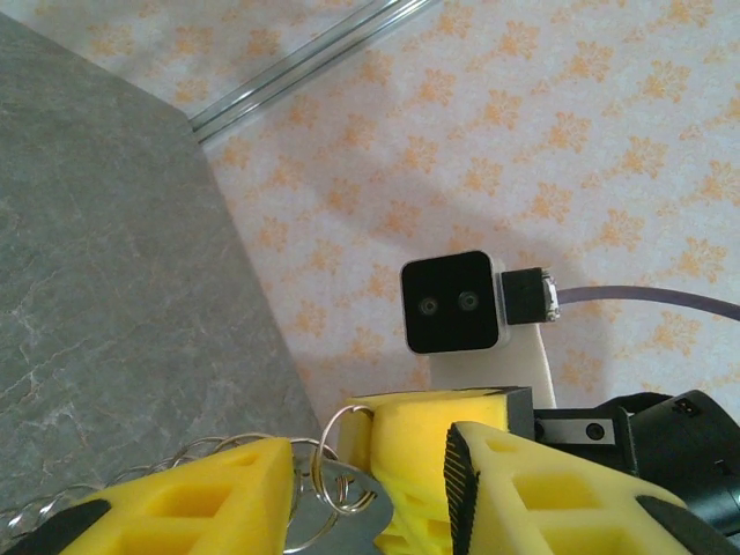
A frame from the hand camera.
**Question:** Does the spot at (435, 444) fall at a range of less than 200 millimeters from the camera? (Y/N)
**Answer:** Y

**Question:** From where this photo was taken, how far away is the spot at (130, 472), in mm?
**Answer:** 326 millimeters

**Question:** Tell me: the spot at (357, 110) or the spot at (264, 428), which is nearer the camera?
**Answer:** the spot at (264, 428)

